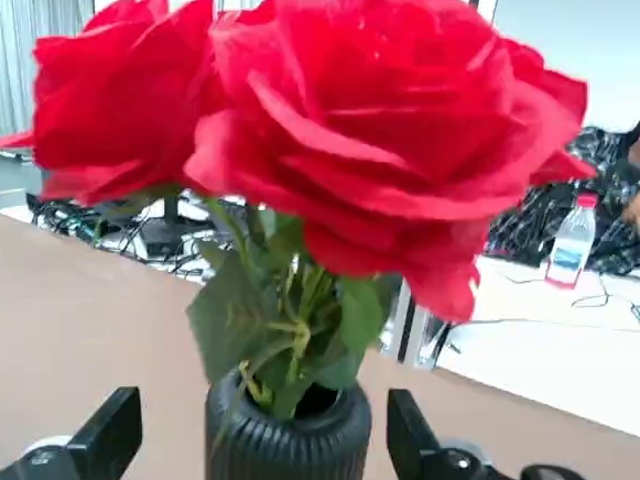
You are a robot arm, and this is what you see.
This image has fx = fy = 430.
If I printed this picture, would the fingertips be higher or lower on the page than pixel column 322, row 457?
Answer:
higher
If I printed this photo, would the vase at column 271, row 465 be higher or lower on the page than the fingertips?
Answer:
lower
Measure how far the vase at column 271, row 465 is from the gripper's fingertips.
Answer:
5.0 cm
